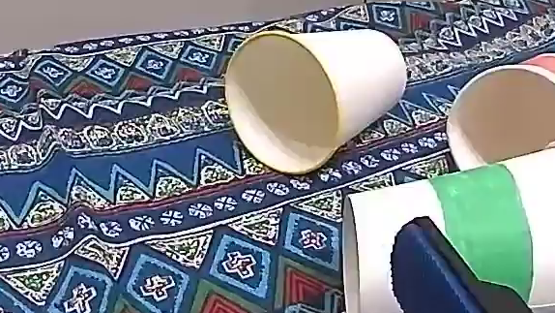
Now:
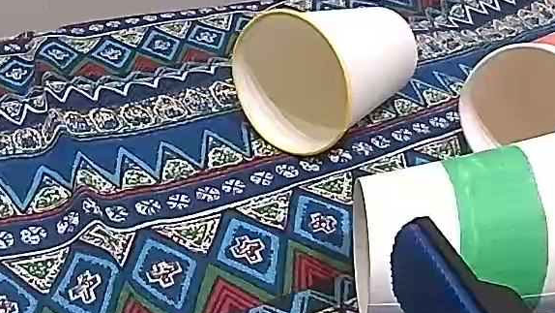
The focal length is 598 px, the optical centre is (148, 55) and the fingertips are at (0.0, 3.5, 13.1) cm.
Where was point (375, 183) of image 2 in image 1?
[364, 201]
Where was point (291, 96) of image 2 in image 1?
[282, 116]
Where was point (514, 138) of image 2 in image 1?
[501, 156]
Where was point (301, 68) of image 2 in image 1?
[292, 88]
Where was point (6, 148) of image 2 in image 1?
[1, 164]
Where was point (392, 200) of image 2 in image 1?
[380, 217]
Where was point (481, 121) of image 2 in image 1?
[468, 141]
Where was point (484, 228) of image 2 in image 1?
[471, 243]
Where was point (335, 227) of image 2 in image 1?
[326, 243]
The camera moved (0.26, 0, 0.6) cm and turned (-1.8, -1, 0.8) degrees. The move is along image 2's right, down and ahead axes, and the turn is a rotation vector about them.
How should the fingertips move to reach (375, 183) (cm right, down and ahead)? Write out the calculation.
Same point in image 1: (364, 201)
Lens distortion: too large to triangulate
Estimated depth ≈ 18.4 cm
Right of the camera ≈ 7.5 cm
Down from the camera ≈ 4.2 cm
Offset = (right, down, depth) − fingertips = (7.5, 4.2, 18.4) − (0.0, 3.5, 13.1) = (7.5, 0.7, 5.3) cm
If I closed now, would that point be between the fingertips? no
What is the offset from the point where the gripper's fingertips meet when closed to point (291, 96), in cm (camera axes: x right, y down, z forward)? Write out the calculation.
Same point in image 1: (282, 116)
Lens distortion: small
Corrected for the turn = (282, 116) rotated by (1.8, 1, -0.8) degrees = (293, 95)
Parallax in x = 293 − 291 = 2 px, too small to triangulate
Estimated depth ≈ 29.6 cm
Right of the camera ≈ 7.3 cm
Down from the camera ≈ 2.1 cm
Offset = (right, down, depth) − fingertips = (7.3, 2.1, 29.6) − (0.0, 3.5, 13.1) = (7.3, -1.4, 16.5) cm
If I closed now, would that point be between the fingertips? no
